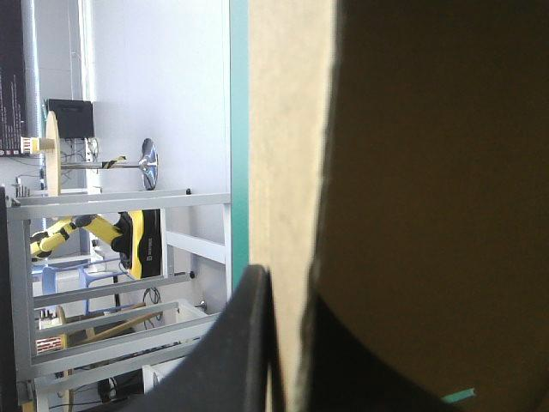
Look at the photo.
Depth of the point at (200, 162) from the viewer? 2.21 m
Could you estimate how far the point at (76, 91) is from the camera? 4.07 m
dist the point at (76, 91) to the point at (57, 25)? 0.67 m
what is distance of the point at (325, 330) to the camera 0.08 m
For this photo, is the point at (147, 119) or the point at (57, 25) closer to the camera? The point at (147, 119)
